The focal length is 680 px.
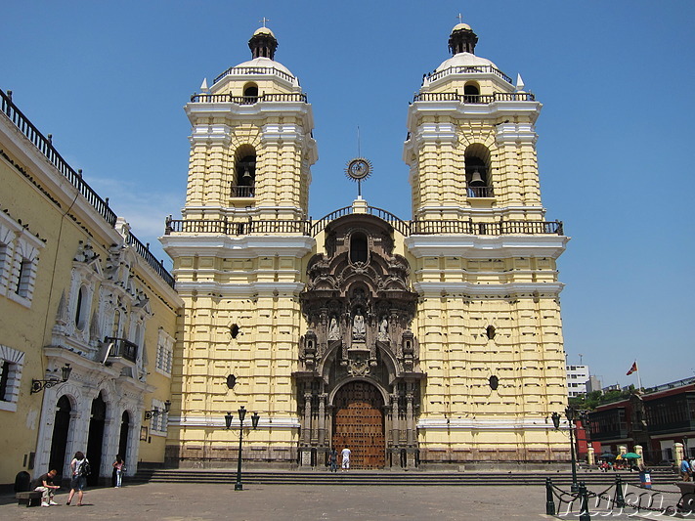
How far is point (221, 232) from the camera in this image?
104 ft

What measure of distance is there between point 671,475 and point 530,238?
1187 centimetres

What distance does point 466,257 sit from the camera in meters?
31.3

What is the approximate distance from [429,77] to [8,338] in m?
26.1

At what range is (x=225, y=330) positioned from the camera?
99.1 ft

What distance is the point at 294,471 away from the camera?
26753 mm

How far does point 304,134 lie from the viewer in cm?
3486

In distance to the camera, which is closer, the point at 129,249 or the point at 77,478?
the point at 77,478

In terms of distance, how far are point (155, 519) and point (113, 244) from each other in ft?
38.6

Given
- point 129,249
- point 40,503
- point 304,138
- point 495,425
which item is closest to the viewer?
point 40,503

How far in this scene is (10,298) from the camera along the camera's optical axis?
644 inches

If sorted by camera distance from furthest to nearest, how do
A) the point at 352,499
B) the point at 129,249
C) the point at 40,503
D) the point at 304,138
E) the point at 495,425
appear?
1. the point at 304,138
2. the point at 495,425
3. the point at 129,249
4. the point at 352,499
5. the point at 40,503

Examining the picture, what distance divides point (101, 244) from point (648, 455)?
45.9 meters

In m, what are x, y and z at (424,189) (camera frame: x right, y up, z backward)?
(3.74, 3.45, -32.68)

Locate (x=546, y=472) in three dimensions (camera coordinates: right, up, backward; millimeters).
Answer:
(8092, -8606, -27444)

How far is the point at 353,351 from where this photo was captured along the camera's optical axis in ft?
97.4

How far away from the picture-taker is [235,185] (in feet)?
110

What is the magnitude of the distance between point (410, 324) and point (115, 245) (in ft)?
44.4

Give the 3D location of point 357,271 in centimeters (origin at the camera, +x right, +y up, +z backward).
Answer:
(45, -49, -3074)

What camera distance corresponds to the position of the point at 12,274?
1668 centimetres

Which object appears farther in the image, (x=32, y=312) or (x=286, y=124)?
(x=286, y=124)

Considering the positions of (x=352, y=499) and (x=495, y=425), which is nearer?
(x=352, y=499)

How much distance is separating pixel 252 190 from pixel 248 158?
2.12 meters
